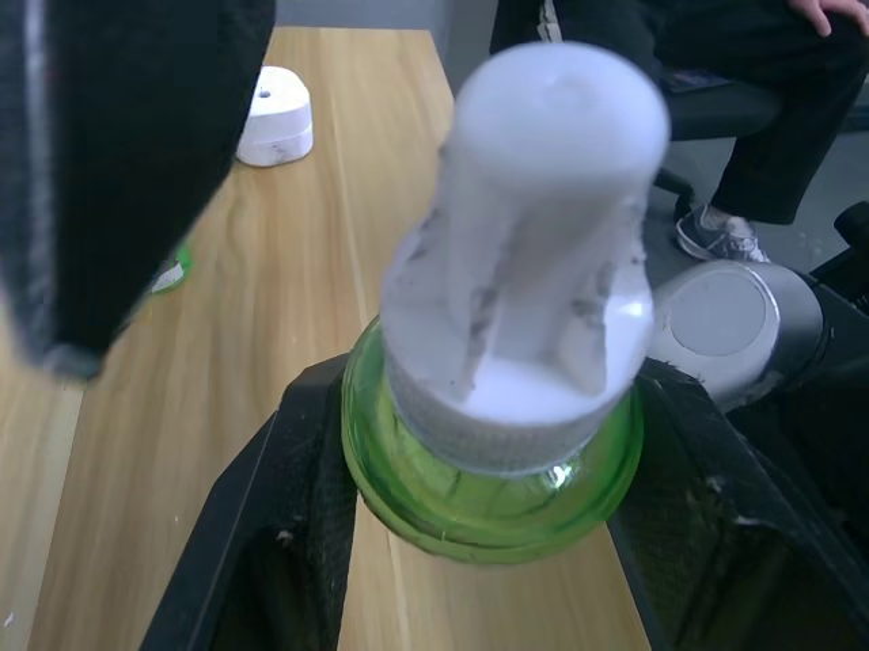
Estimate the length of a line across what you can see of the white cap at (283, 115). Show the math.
Real size ~ 6.2 cm
Edges: (269, 166), (295, 74)
Size in the image = sqrt((295 - 269)**2 + (166 - 74)**2) = 96 px
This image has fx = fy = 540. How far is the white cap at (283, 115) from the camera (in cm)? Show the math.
Distance = focal length * real size / size in the image = 540 * 6.2 / 96 = 34.9 cm
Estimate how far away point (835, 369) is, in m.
0.290
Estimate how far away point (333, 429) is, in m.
0.067
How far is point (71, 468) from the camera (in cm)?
23.4
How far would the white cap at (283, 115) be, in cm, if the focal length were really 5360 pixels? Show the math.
Distance = focal length * real size / size in the image = 5360 * 6.2 / 96 = 346.2 cm
